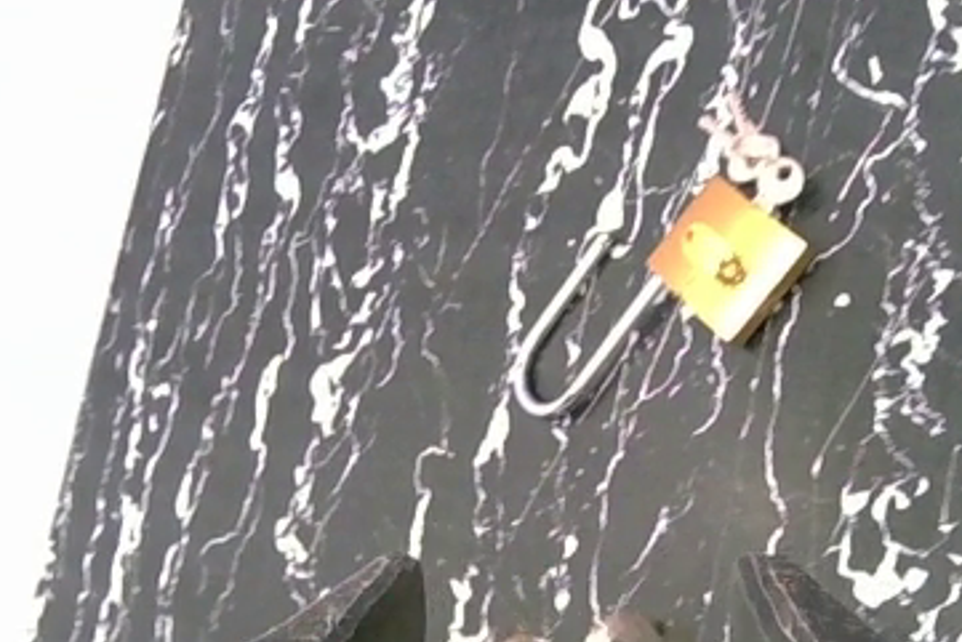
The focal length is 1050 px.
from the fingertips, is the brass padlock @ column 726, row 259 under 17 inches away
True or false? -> True
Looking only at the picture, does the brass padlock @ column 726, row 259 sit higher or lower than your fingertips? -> Higher
